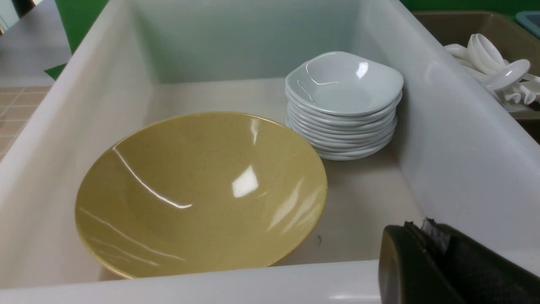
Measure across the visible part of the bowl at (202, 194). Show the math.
Real span ≈ 21.2 cm
Edges: (75, 204), (326, 181)
Apparent span = √((326 - 75)² + (204 - 181)²) = 252 px
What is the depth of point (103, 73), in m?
0.433
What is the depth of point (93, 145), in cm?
38.4
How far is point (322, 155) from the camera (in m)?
0.455
